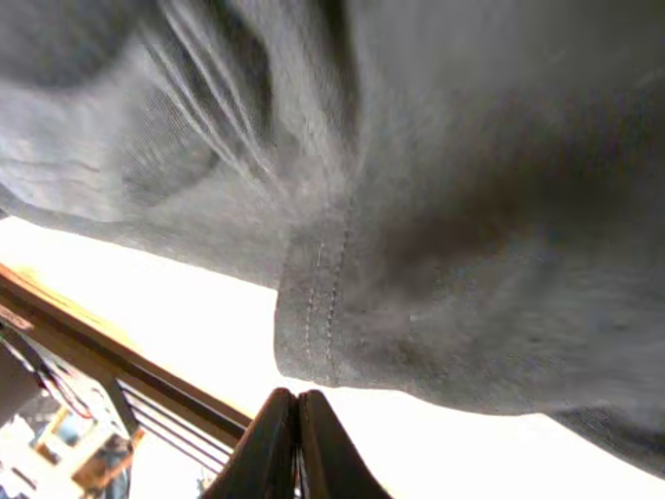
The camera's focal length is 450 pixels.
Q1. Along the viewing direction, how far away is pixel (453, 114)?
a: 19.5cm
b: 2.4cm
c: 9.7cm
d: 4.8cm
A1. c

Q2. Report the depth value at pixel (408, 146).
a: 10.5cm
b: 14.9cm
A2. a

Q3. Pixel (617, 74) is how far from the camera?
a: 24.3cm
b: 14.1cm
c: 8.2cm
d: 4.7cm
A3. c

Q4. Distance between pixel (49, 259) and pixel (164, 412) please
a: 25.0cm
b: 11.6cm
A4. b

